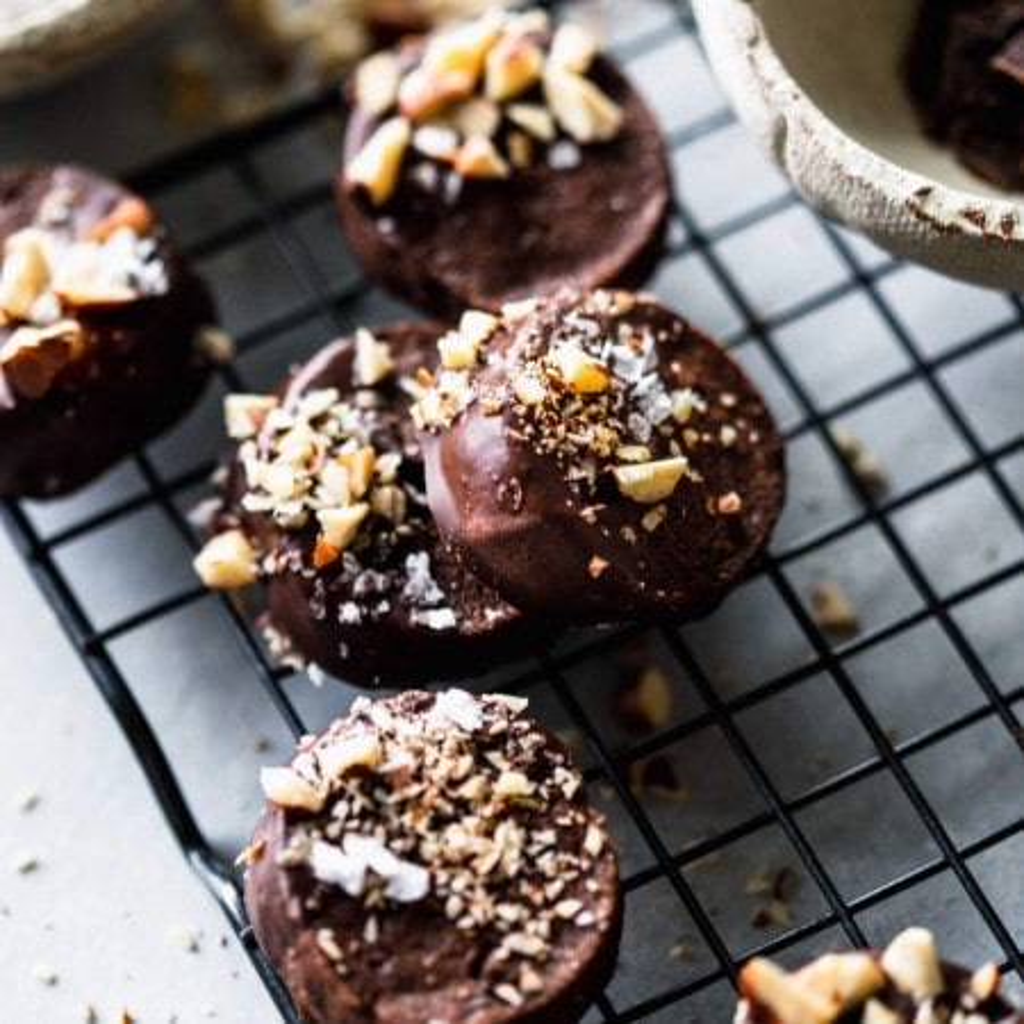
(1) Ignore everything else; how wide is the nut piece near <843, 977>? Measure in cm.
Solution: 0.7 centimetres
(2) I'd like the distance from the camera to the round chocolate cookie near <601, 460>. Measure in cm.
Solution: 38.9 centimetres
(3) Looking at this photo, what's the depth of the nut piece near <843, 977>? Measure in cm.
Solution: 37.0 centimetres
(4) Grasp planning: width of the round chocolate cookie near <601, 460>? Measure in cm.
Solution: 4.8 centimetres
